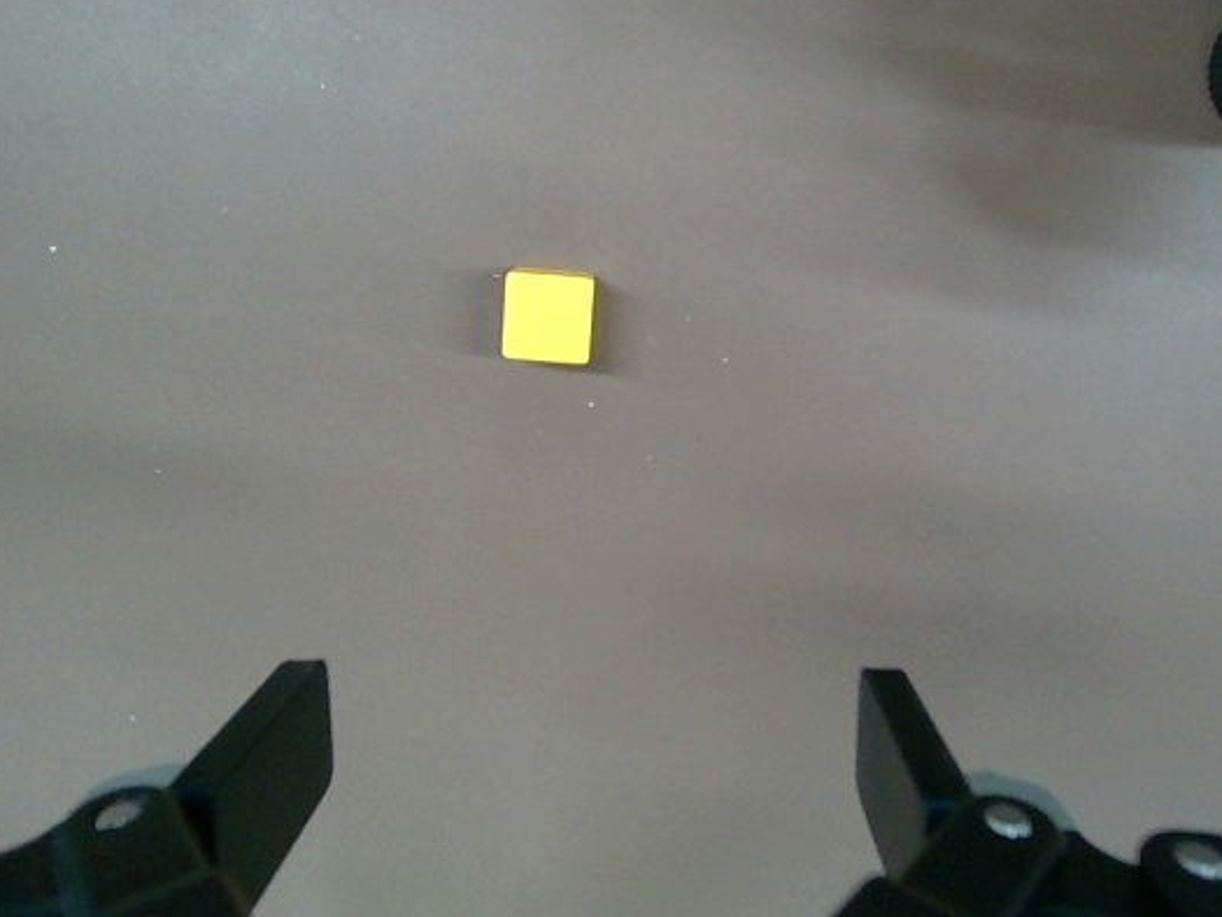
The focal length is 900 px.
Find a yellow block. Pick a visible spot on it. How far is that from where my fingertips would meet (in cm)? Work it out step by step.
Where the fingertips would meet: at (603, 689), depth: about 16.4 cm
Yellow block: at (550, 306), depth: about 50.8 cm
Forward = object depth - fingertip depth = 50.8 - 16.4 = 34.4 cm
Right of the fingertips: about -5.2 cm
Down from the fingertips: about -9.1 cm
Distance = sqrt(forward^2 + right^2 + down^2) = sqrt(34.4^2 + (-5.2)^2 + (-9.1)^2) = 36.0 cm
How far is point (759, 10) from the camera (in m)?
0.538
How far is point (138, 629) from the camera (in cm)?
58.0
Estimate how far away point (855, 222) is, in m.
0.560
